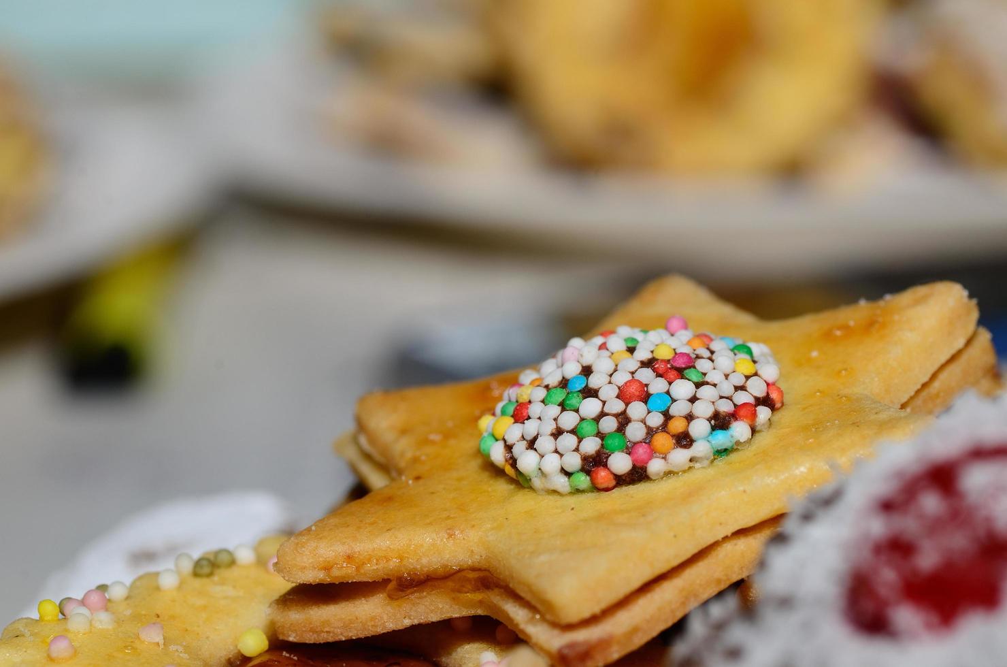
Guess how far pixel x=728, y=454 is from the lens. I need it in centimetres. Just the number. 11.4
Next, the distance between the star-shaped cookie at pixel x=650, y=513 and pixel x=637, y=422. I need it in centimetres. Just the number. 0.8
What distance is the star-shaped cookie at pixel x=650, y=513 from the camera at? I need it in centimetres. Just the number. 10.9
